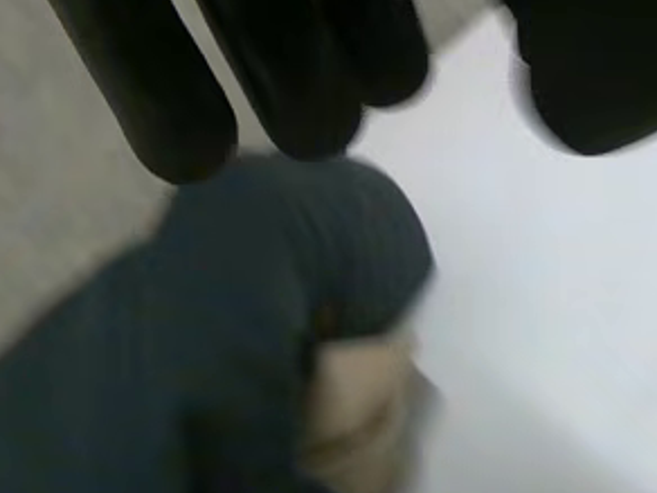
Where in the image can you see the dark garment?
(88, 478)

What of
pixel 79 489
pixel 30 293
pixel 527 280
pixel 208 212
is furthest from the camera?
pixel 30 293

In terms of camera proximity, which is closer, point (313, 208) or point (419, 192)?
point (313, 208)

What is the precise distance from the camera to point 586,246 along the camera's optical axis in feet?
1.289

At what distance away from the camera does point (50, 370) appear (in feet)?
0.941

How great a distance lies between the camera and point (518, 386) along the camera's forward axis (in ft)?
1.162

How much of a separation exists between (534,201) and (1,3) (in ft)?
1.252

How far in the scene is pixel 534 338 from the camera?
369mm

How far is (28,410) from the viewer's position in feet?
0.920

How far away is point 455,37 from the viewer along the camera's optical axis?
2.346ft

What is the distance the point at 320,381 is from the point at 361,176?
0.354ft

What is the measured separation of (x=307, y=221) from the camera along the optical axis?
0.331 metres

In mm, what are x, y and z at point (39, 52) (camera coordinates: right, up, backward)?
(-195, 133, -614)

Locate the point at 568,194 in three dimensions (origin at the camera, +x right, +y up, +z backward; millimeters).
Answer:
(120, 26, -434)

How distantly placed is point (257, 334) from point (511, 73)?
1.239 ft

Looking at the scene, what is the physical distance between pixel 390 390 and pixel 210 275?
84 millimetres

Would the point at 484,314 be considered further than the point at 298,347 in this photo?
Yes

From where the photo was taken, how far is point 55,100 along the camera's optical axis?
0.626 m
